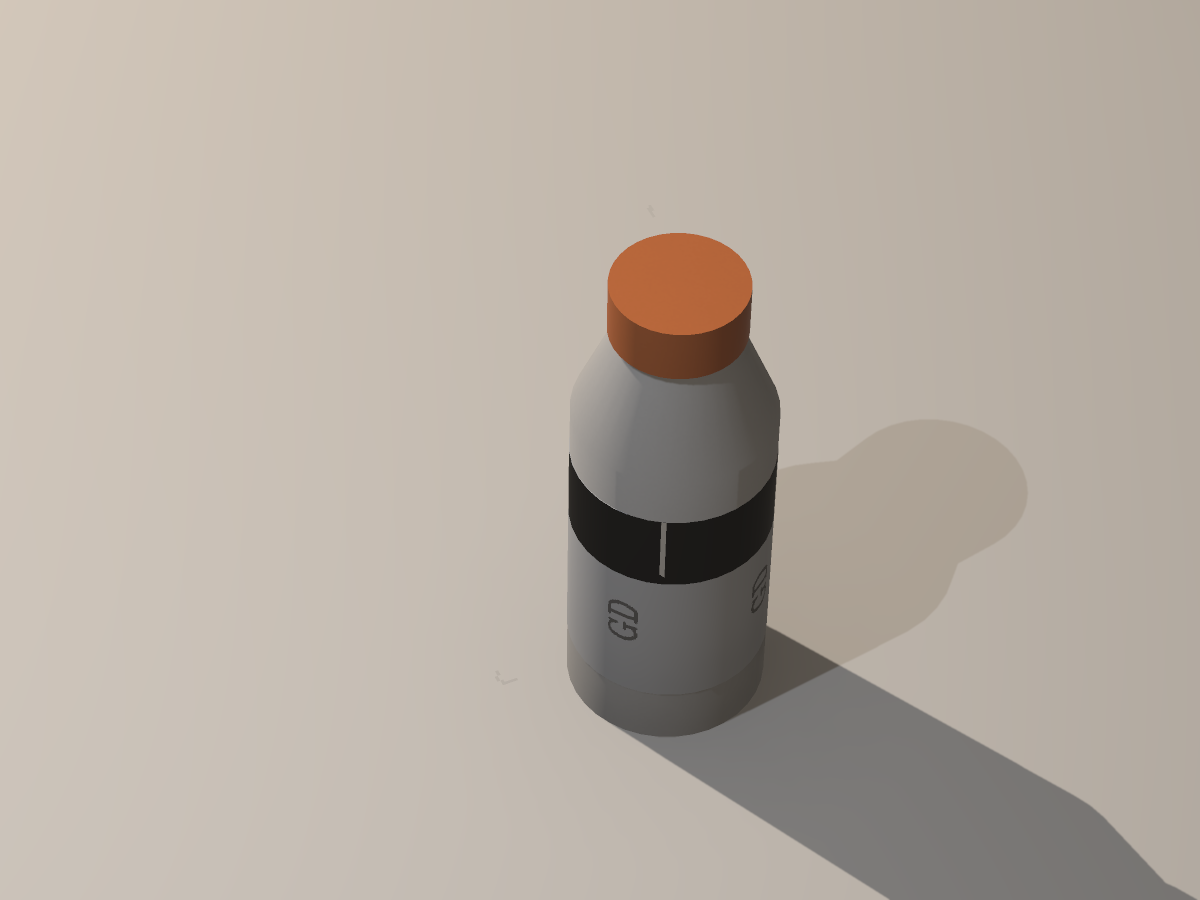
[request] What distance separates the bottle at (x=671, y=494) from the surface at (x=644, y=706) (cm)?
[reply] 7.1 cm
[request] How far does the surface at (x=591, y=633) sit from the surface at (x=687, y=242) (cm)?
[reply] 10.0 cm
[request] How far does the camera sit from the surface at (x=208, y=895) (cm)?
[reply] 87.0 cm
[request] Measure the surface at (x=208, y=895) to the surface at (x=505, y=261), straight line. [cm]
[reply] 20.6 cm
[request] Let me know the depth of the surface at (x=505, y=261). [cm]
[reply] 100.5 cm
